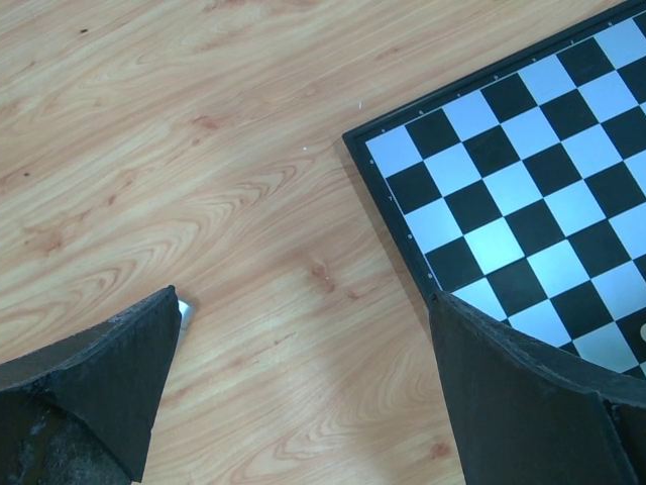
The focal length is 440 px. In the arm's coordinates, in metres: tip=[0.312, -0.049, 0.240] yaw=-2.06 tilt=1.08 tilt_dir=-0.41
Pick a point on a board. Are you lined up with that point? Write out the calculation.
Board: pixel (545, 172)
Where the gripper would land if it went straight down: (339, 317)
Error right in the image ≈ 0.167 m
Error up in the image ≈ 0.117 m
Image right, in the arm's axes = (cos(yaw), sin(yaw)) = (cos(-2.06), sin(-2.06)) = (-0.470, -0.883)
Image up, in the arm's axes = (-sin(yaw), cos(yaw)) = (0.883, -0.470)
Move = error right · image right + error up · image up = 0.167 · (-0.470, -0.883) + 0.117 · (0.883, -0.470) = (0.025, -0.202) m
Target = tip + move = (0.312, -0.049) + (0.025, -0.202) = (0.337, -0.251) m
Distance to move = √(0.025² + (-0.202)²) = 0.204 m
Lined up (within 0.02 m)? 0.204 ≥ 0.02, so no
